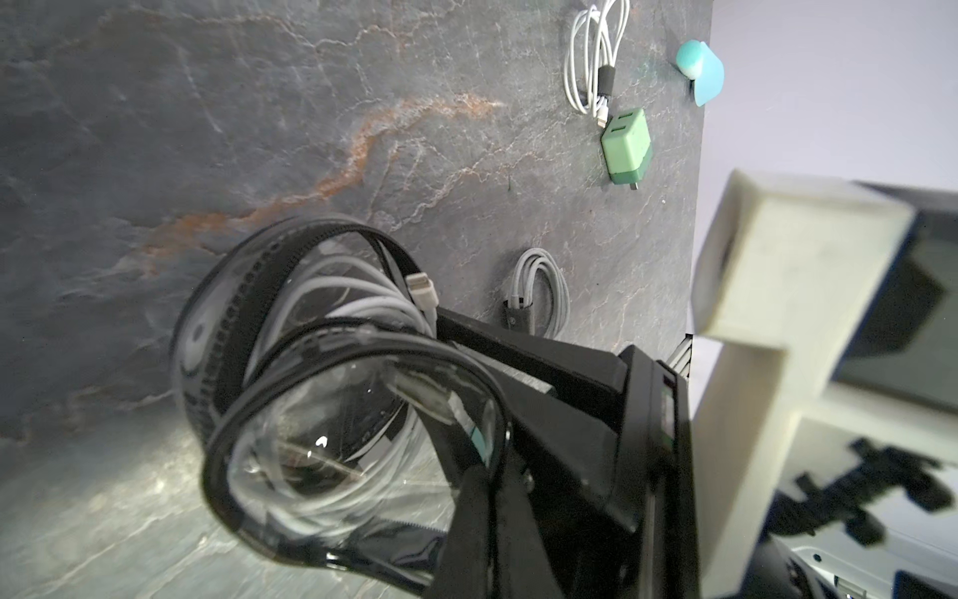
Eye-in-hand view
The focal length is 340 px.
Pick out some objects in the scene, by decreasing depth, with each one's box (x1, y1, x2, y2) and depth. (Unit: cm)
- light blue plastic object: [676, 40, 724, 106]; 37.0 cm
- green charger: [601, 109, 653, 188]; 27.7 cm
- white coiled cable: [563, 0, 630, 127]; 26.3 cm

